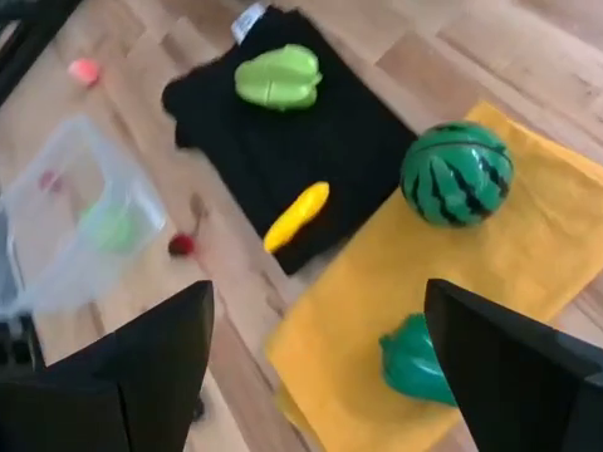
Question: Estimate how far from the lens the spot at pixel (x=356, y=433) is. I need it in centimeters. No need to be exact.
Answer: 26cm, roughly.

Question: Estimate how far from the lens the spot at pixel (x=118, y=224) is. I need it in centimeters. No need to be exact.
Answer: 35cm, roughly.

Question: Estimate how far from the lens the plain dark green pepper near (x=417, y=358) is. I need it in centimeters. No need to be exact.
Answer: 23cm, roughly.

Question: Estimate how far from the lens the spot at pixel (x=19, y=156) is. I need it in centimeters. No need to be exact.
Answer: 56cm, roughly.

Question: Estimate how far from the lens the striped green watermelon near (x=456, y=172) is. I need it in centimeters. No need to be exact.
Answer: 22cm, roughly.

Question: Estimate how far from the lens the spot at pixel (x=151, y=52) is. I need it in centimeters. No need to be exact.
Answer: 47cm, roughly.

